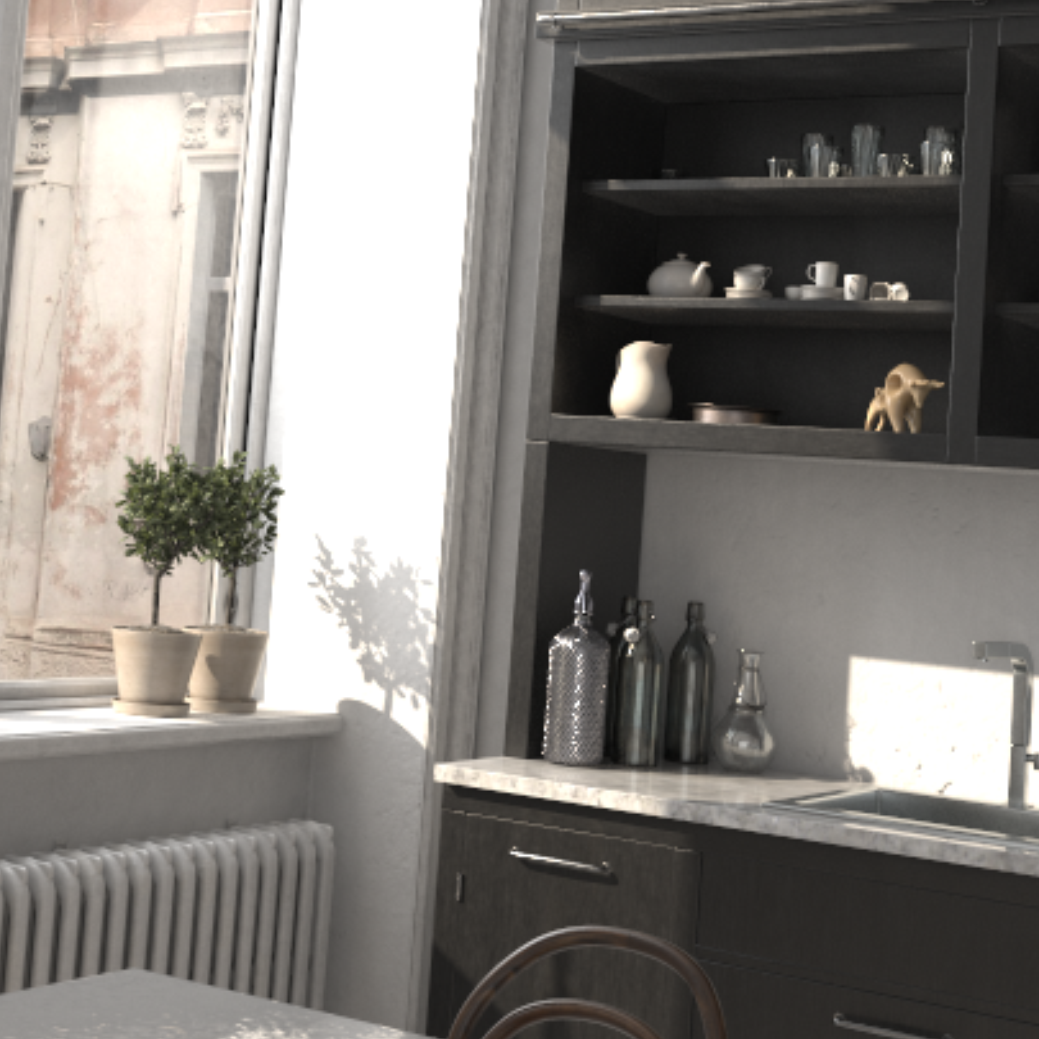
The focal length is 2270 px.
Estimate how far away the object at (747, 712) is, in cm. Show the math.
Edges: (744, 650), (743, 772)
Physical span ≈ 22.7 cm
Apparent span = √((744 - 743)² + (772 - 650)²) = 122 px
Distance from the camera = focal length × physical span / apparent span = 2270 × 22.7 / 122 = 422.4 cm
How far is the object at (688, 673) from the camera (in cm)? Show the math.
Edges: (693, 600), (684, 766)
Physical span ≈ 31.5 cm
Apparent span = √((693 - 684)² + (766 - 600)²) = 166 px
Distance from the camera = focal length × physical span / apparent span = 2270 × 31.5 / 166 = 430.8 cm
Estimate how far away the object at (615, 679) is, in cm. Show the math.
Edges: (629, 595), (607, 761)
Physical span ≈ 31.7 cm
Apparent span = √((629 - 607)² + (761 - 595)²) = 167 px
Distance from the camera = focal length × physical span / apparent span = 2270 × 31.7 / 167 = 430.9 cm
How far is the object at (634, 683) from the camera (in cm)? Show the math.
Edges: (643, 600), (635, 767)
Physical span ≈ 30.9 cm
Apparent span = √((643 - 635)² + (767 - 600)²) = 167 px
Distance from the camera = focal length × physical span / apparent span = 2270 × 30.9 / 167 = 420.0 cm
